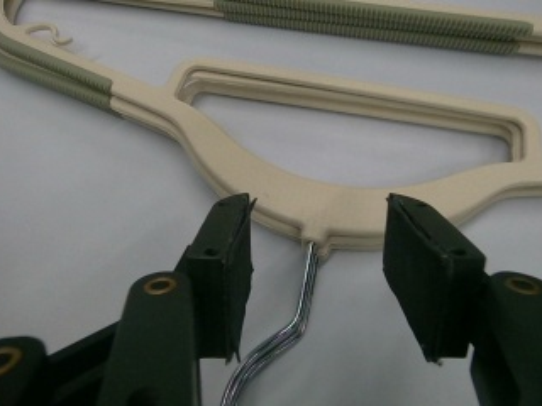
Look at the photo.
Depth of the ribbed greenish strips located at (371, 17) from the viewer?
=> Approx. 183 mm.
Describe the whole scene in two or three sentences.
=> Cream-coloured plastic clothes hangers with ribbed greenish grips and a shiny metal hook lie on a plain, pale surface. Two dark gripper fingers reach in from the bottom of the view, one on each side of the place where the hook joins the plastic.
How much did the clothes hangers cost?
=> The photo can't tell.
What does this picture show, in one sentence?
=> A dark two-fingered gripper is held open around the neck of cream-coloured clothes hangers lying on a pale surface.
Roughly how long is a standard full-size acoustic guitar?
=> A standard full-size acoustic guitar is about one metre long.
